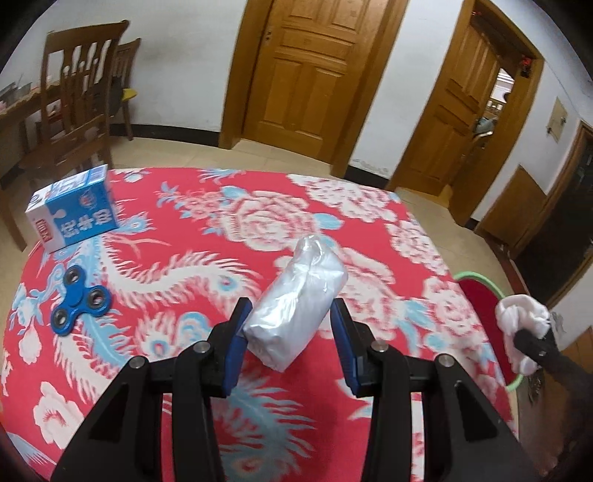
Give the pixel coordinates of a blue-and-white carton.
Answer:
[72, 211]

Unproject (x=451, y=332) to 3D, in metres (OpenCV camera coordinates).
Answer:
(0.184, 0.102, 0.205)

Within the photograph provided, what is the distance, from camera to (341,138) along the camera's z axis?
5.076 ft

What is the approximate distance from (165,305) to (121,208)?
15.3cm

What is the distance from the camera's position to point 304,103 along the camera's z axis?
1506mm

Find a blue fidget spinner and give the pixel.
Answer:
(79, 296)

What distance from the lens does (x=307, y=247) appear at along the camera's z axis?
0.403ft

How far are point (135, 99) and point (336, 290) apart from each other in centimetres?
213.8

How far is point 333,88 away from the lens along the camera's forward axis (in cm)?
137.3

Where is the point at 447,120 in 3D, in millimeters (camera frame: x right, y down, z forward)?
(1333, -1085, 1429)

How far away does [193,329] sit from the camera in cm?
15.5

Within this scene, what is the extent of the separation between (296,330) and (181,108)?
1870 mm

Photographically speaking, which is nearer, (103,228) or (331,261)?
(331,261)

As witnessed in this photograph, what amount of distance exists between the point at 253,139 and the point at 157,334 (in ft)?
6.275

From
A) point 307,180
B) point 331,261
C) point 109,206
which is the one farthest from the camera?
point 307,180

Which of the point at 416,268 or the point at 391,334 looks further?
the point at 416,268

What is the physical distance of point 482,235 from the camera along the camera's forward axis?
1.795m

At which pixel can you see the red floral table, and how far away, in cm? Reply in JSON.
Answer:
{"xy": [208, 230], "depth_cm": 23.0}

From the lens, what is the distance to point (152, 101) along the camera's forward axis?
4.227ft

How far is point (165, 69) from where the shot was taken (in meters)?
1.105
